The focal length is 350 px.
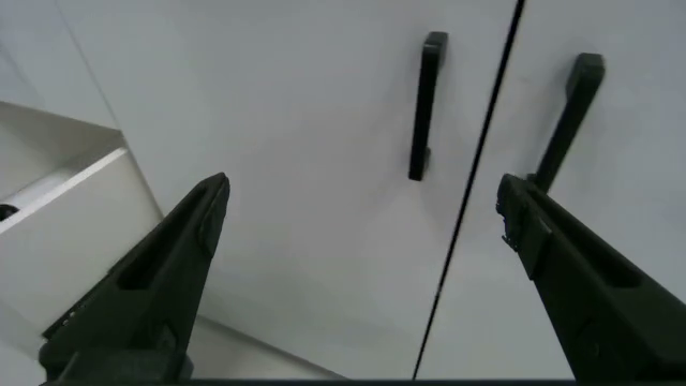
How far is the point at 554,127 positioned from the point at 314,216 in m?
0.228

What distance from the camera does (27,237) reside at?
0.369m

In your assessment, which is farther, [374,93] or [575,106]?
[374,93]

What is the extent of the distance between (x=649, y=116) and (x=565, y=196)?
72 millimetres

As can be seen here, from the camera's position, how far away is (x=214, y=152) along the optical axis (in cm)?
36.1

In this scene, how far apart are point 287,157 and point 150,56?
0.491 feet

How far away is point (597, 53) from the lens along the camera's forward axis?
18.9 centimetres

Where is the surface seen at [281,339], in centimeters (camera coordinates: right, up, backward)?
(-10.4, -25.5, -62.0)

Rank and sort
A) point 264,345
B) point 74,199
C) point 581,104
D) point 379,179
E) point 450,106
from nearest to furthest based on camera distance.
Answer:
point 581,104 < point 450,106 < point 379,179 < point 74,199 < point 264,345

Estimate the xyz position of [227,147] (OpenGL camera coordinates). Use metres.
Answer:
(-0.112, 0.048, -0.348)

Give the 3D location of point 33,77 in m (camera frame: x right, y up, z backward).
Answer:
(-0.354, 0.137, -0.401)

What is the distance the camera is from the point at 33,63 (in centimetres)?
38.5

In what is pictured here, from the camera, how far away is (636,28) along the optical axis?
0.580ft

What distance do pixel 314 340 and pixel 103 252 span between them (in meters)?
0.332

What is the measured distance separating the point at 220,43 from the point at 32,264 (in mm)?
326

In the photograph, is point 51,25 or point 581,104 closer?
point 581,104

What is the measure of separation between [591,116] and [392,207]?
0.532 ft

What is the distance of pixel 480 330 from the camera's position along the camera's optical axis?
1.287ft

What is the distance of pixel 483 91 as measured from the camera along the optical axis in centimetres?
22.6

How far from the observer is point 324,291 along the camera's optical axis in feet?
1.494

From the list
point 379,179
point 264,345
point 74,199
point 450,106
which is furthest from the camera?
point 264,345

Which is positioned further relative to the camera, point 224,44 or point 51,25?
point 51,25

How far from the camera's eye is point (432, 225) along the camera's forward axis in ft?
1.037
